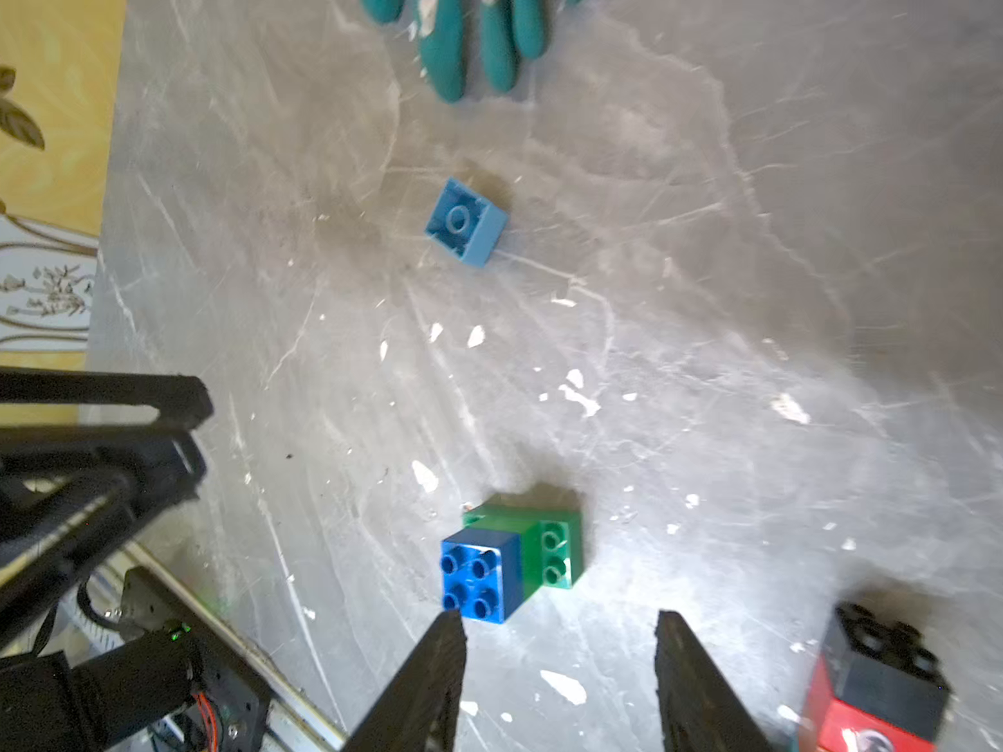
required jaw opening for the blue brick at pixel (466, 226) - 1.5 inches.
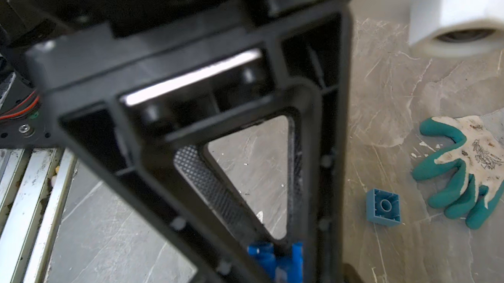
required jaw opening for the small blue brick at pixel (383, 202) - 1.5 inches.
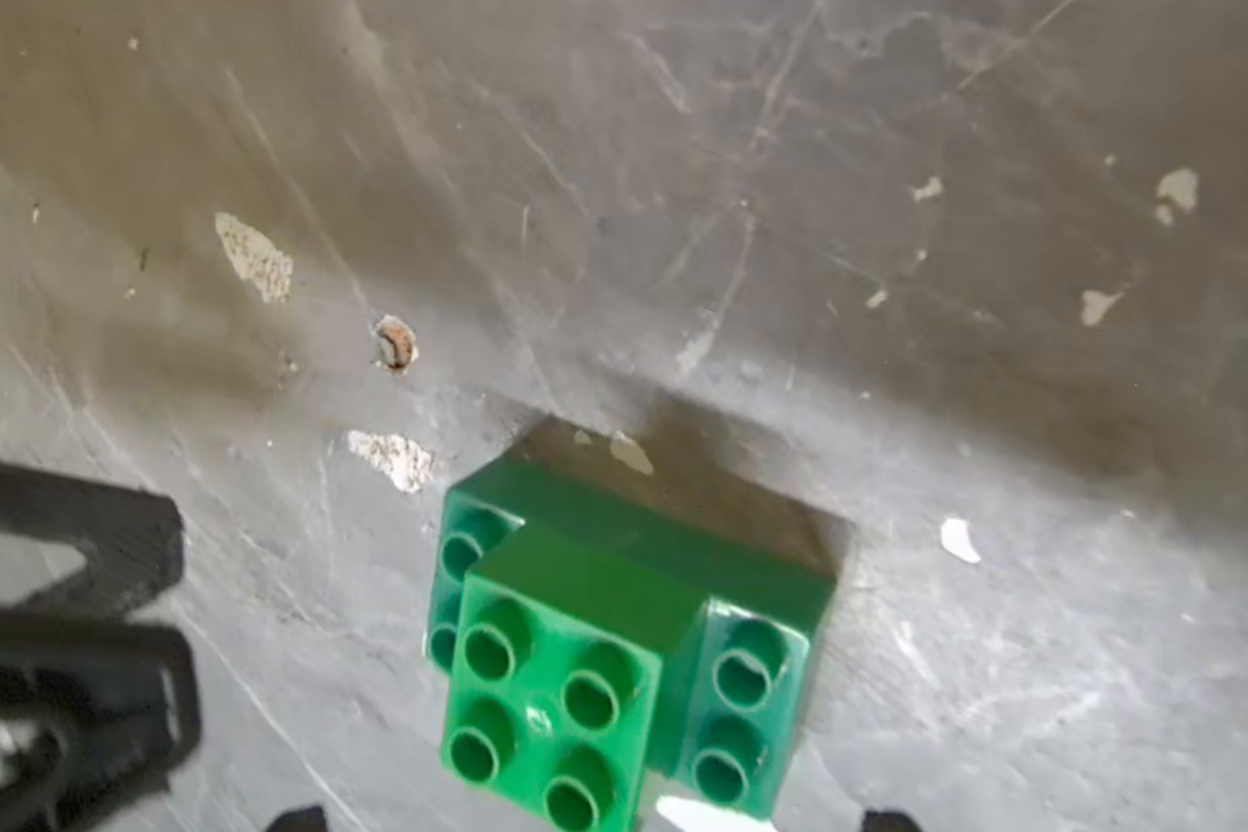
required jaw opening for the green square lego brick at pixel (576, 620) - 1.2 inches.
